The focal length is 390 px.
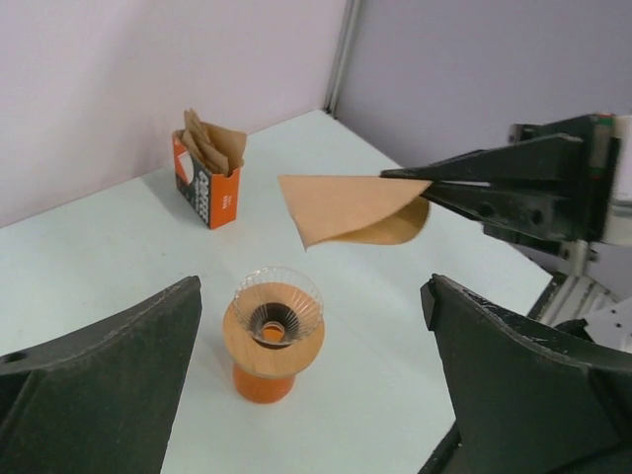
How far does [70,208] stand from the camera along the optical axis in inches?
26.70

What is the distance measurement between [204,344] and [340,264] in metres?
0.276

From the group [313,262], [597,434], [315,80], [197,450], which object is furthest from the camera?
[315,80]

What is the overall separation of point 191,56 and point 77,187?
1.029ft

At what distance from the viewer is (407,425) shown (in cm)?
55.0

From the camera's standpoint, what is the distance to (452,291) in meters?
0.126

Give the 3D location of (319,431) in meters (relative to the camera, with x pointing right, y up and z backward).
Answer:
(0.000, -0.260, -0.522)

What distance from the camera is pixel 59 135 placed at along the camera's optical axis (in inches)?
24.18

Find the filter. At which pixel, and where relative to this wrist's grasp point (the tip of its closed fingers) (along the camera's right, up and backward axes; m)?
(346,205), offset (0.017, 0.037, -0.074)

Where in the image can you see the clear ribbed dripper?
(279, 305)

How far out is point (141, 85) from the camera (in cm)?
66.2

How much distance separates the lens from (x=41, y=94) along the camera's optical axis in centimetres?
56.0

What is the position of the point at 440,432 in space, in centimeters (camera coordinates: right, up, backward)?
(17.5, -27.8, -55.3)

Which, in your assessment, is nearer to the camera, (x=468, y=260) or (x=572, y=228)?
(x=572, y=228)

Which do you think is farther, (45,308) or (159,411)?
(45,308)

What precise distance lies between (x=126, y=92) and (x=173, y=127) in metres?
0.125

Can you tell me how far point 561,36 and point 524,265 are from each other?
434mm

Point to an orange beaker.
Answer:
[263, 381]

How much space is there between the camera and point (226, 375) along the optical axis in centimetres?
54.5

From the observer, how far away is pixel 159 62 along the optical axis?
2.161 ft
